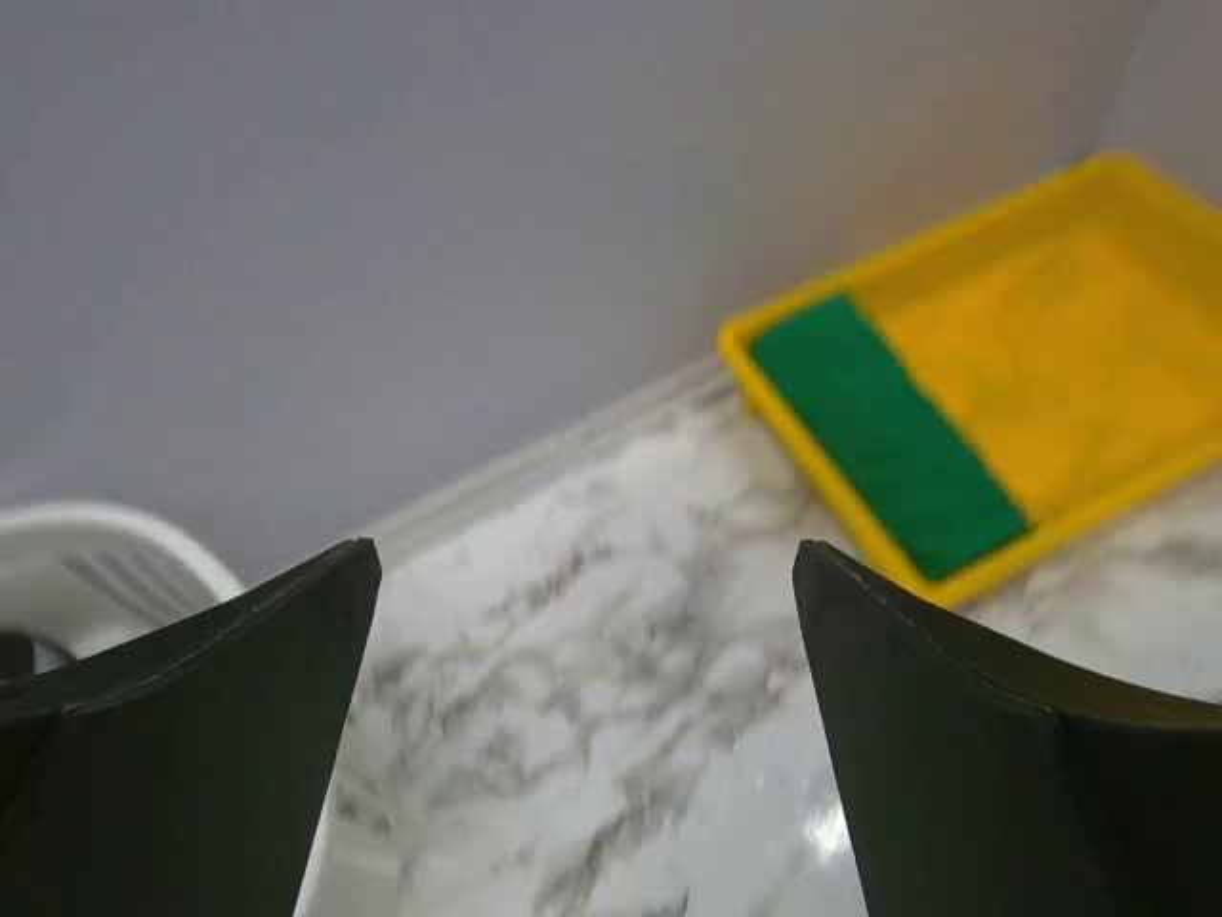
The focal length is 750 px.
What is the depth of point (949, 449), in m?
0.47
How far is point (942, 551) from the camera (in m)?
0.44
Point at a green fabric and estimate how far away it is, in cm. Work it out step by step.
Location: (837, 373)
Edges: (842, 473), (931, 403)
Apparent span = sqrt((931 - 842)^2 + (473 - 403)^2) = 113 px
True span: about 7.5 cm
Distance from the camera = focal length * true span / apparent span = 750 * 7.5 / 113 = 49.8 cm
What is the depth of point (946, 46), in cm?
47.1
